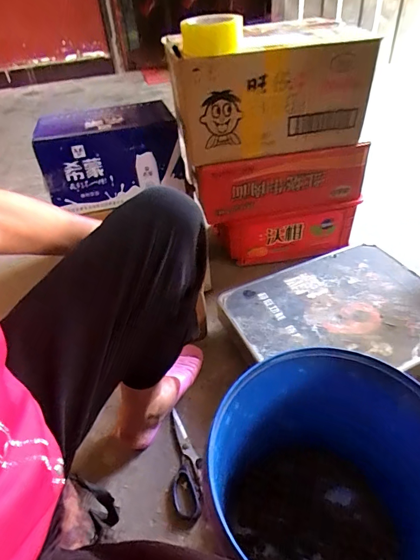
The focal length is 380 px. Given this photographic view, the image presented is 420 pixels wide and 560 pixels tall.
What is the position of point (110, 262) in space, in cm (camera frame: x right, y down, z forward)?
(-12.0, -2.1, 45.5)

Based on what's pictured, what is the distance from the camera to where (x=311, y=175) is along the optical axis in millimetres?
837

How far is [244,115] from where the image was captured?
29.16 inches

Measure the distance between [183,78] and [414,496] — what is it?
779 mm

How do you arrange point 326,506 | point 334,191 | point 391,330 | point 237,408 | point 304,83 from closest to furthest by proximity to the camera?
point 237,408 < point 326,506 < point 391,330 < point 304,83 < point 334,191

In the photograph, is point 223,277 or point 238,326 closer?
point 238,326

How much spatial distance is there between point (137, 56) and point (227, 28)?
221.8cm

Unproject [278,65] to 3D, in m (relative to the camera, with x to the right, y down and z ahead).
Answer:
(0.125, -0.393, 0.686)

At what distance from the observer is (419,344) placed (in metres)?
0.655

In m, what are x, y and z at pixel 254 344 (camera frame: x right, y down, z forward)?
(0.081, 0.119, 0.689)

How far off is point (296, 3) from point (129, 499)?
2.579 metres

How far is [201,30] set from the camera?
654mm

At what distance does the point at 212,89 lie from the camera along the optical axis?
2.246ft

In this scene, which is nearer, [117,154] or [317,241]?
[117,154]

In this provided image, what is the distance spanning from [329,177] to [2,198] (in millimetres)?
676

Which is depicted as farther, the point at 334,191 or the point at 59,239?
the point at 334,191

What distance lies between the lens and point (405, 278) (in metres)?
0.775

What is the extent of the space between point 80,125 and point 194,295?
56.4cm

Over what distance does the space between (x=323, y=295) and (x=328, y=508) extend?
371 millimetres

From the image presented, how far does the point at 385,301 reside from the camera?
0.735 m

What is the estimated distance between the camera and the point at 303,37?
67.5 centimetres

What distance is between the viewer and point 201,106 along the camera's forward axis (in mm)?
728

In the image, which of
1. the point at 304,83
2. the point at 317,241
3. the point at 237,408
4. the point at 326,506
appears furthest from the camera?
the point at 317,241
